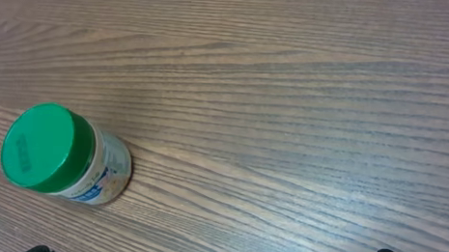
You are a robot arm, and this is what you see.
- the jar z-depth (cm): 21.7
- the jar grip opening (cm): 6.1
